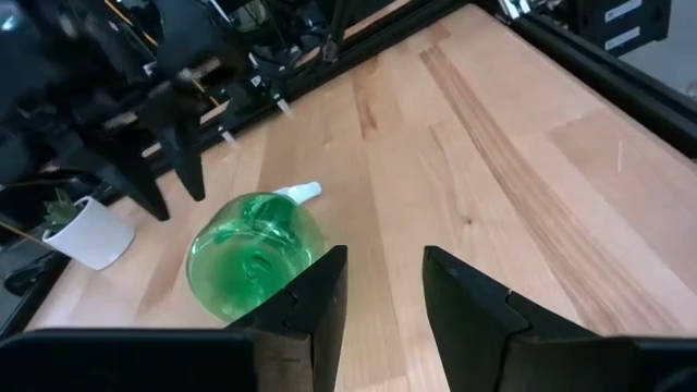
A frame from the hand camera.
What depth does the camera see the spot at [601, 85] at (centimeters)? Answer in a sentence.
Measured from the camera, the spot at [601, 85] is 26.8 centimeters away.

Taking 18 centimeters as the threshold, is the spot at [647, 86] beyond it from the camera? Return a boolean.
True

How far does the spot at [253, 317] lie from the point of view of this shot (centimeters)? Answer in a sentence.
The spot at [253, 317] sits 6.3 centimeters from the camera.

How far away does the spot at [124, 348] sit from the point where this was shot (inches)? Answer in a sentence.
The spot at [124, 348] has a depth from the camera of 1.4 inches.

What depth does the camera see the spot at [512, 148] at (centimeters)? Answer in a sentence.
The spot at [512, 148] is at a depth of 27.0 centimeters.

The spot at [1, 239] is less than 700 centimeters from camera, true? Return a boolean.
True

